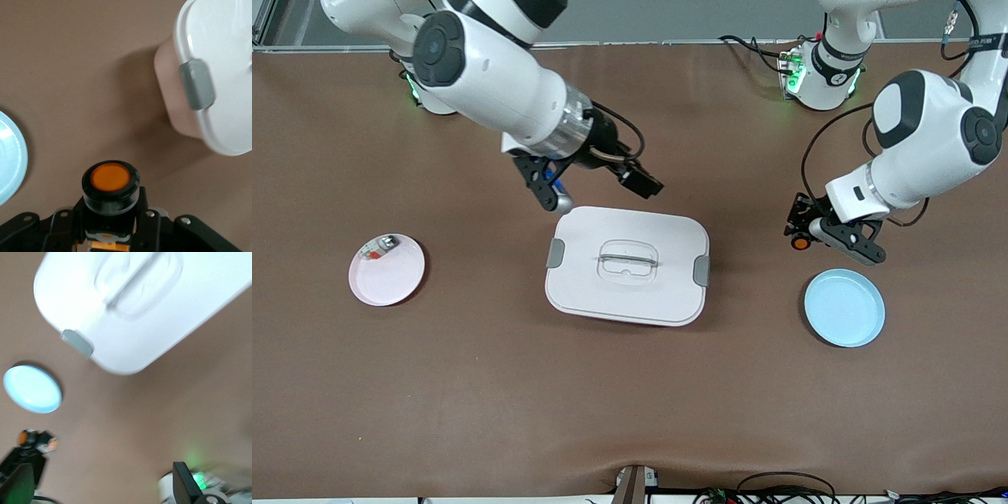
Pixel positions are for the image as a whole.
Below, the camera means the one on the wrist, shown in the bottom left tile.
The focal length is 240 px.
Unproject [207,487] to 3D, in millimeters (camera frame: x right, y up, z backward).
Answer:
(271, -364, -781)

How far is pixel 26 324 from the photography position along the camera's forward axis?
606mm

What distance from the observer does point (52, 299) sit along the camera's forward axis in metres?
0.38

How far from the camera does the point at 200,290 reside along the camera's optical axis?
33.8 cm

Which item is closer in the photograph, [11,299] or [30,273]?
[30,273]

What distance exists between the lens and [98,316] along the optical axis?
0.39 meters

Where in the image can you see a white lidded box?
[167,295]

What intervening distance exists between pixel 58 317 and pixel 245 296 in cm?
36.4

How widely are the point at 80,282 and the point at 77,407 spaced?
467 mm

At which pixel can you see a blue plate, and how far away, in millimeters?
(32,388), 733 millimeters

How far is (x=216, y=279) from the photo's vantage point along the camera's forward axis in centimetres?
32.7

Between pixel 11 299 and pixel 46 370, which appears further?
pixel 46 370

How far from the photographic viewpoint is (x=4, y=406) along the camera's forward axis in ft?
2.69

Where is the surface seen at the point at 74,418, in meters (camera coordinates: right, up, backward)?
(-0.174, -0.137, -0.786)

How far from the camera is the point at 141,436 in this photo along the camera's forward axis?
2.525 feet

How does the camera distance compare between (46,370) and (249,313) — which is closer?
(249,313)

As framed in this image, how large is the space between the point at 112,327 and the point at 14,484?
0.31 meters

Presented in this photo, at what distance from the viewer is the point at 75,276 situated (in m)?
0.36

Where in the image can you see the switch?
[23,436]

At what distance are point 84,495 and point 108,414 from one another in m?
0.58
